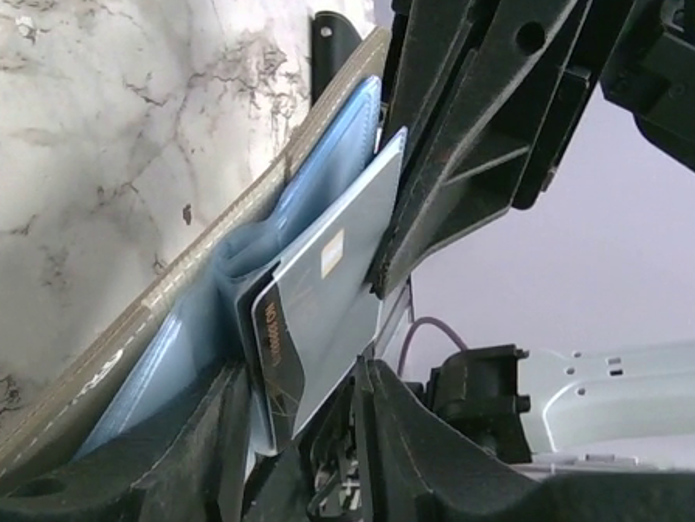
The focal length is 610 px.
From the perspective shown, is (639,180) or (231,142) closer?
(231,142)

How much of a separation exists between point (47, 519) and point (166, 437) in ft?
0.16

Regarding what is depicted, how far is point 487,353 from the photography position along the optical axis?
46.4cm

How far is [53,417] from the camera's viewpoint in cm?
9.3

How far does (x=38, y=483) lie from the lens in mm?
70

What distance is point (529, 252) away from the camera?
0.73 meters

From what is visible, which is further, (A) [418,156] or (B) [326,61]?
(B) [326,61]

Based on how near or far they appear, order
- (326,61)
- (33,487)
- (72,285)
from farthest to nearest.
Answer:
(326,61)
(72,285)
(33,487)

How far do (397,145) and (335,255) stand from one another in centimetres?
3.0

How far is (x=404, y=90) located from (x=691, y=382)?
0.32m

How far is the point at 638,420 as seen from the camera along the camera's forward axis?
1.326 ft

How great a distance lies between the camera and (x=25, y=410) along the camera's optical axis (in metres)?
0.18

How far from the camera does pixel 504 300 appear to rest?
0.76 m

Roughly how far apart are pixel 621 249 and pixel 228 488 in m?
0.68

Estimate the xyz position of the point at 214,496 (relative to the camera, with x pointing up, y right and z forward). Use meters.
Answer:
(-0.040, -0.023, 0.101)

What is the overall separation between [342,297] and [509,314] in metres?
0.64

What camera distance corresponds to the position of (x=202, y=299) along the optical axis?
4.66 inches

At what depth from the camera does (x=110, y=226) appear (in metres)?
0.22

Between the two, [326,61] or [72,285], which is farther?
[326,61]

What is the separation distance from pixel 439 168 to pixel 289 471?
27.5 cm

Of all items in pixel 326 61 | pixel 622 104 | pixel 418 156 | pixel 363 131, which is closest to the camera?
pixel 363 131

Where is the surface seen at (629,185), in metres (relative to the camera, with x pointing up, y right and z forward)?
(0.082, 0.308, 0.678)

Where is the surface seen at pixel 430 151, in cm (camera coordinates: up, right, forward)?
(3.0, 2.3, 17.0)
